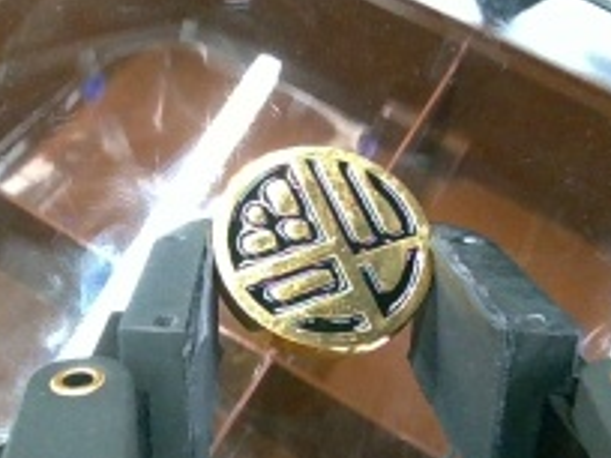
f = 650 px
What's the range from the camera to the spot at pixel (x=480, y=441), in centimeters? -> 8.0 cm
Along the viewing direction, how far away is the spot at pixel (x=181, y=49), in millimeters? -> 273 mm
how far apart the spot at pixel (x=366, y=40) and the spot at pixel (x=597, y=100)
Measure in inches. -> 3.2 in
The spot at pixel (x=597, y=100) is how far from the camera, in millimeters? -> 219 mm
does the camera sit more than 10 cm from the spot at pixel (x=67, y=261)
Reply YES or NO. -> YES
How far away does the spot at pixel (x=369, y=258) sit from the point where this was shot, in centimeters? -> 9.6 cm
